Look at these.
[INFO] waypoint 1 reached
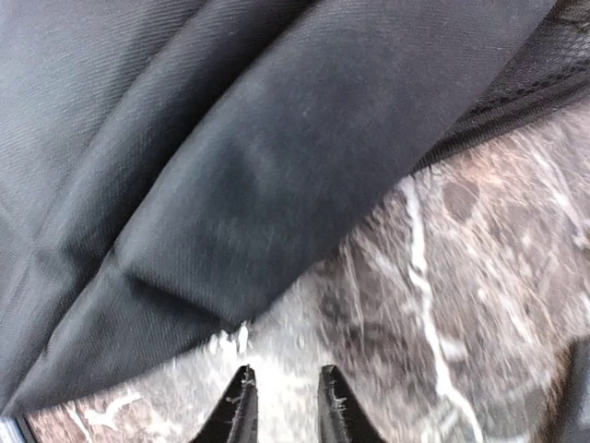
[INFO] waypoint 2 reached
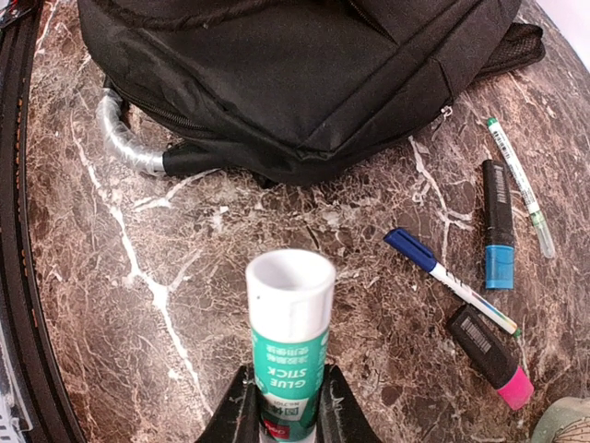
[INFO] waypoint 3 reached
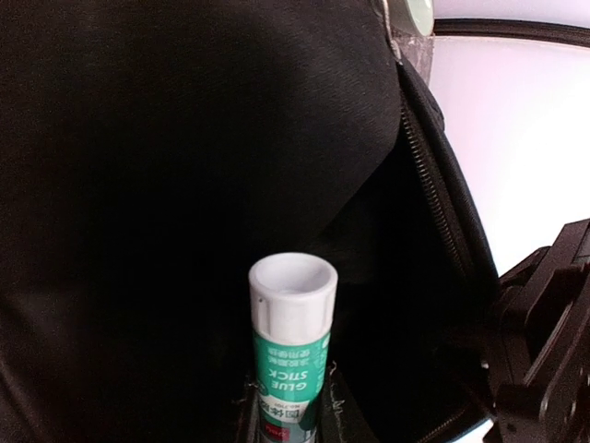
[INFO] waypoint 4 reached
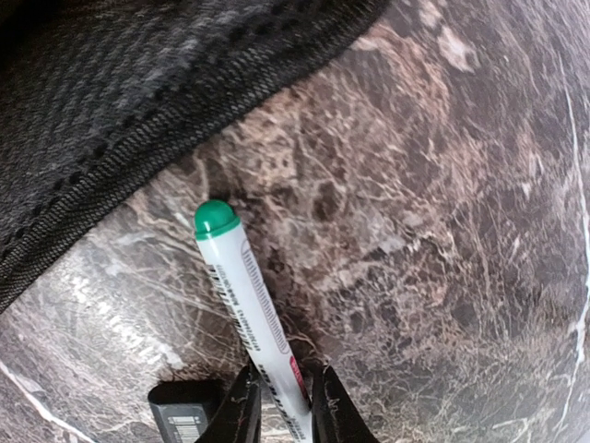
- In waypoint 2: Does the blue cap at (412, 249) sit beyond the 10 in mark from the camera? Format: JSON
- {"result": false}
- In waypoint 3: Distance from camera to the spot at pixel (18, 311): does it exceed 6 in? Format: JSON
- {"result": false}
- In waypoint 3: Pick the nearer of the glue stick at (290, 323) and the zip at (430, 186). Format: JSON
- {"result": "glue stick"}
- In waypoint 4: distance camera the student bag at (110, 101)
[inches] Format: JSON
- {"result_in": 2.3}
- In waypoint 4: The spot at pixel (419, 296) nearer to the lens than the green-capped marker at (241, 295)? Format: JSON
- {"result": false}
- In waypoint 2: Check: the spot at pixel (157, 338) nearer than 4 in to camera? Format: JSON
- {"result": false}
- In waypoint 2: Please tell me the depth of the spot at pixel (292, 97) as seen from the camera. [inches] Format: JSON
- {"result_in": 5.9}
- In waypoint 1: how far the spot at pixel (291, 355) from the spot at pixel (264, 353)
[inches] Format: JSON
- {"result_in": 0.5}
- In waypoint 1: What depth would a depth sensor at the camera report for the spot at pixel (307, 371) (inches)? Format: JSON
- {"result_in": 4.9}
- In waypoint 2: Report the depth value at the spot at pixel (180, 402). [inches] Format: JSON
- {"result_in": 7.4}
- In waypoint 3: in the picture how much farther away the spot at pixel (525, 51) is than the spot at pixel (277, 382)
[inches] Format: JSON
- {"result_in": 14.5}
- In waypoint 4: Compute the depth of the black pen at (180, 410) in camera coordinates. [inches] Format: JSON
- {"result_in": 3.2}
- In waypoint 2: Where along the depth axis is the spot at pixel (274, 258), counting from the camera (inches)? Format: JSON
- {"result_in": 2.8}
